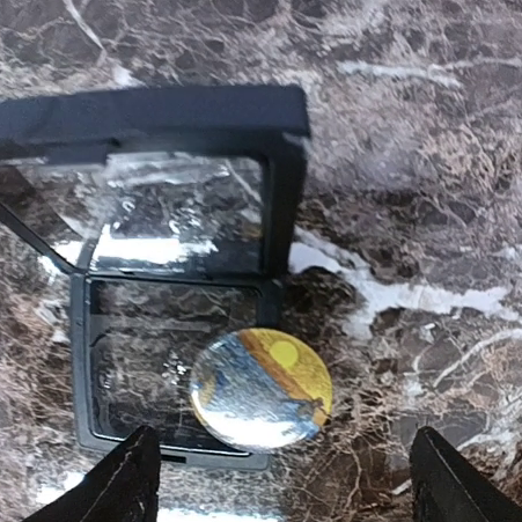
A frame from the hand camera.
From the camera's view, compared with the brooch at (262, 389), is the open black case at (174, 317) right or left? left
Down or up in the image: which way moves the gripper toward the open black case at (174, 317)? up
